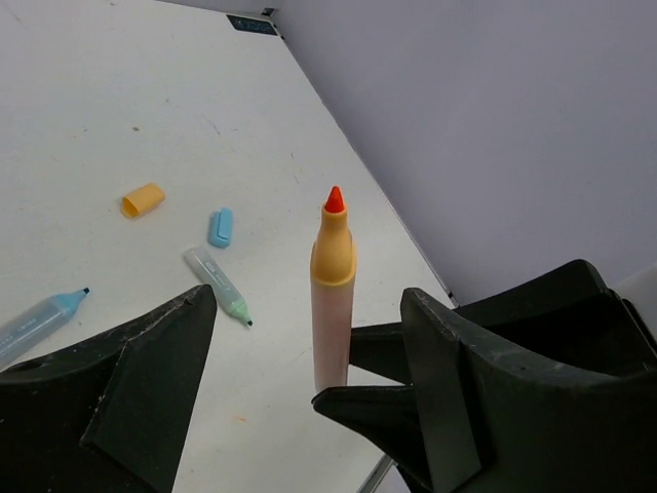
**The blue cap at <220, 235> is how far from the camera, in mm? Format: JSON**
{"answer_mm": 455}

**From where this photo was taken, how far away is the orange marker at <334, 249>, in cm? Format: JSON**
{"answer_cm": 11.9}

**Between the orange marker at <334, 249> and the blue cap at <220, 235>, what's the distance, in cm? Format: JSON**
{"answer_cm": 35.6}

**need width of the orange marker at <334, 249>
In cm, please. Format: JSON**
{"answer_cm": 1.3}

